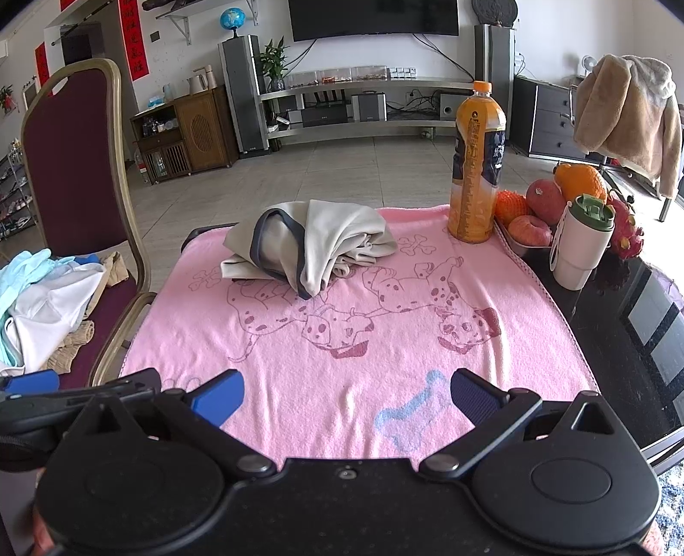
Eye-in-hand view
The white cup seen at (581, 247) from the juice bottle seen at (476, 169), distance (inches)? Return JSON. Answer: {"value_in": 8.4}
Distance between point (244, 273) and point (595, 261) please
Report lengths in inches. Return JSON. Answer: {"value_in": 22.5}
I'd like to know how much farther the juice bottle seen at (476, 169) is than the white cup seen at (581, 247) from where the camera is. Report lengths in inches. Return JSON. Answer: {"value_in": 3.3}
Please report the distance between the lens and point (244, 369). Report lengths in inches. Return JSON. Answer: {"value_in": 15.9}
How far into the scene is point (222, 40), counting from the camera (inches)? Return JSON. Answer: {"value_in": 72.5}
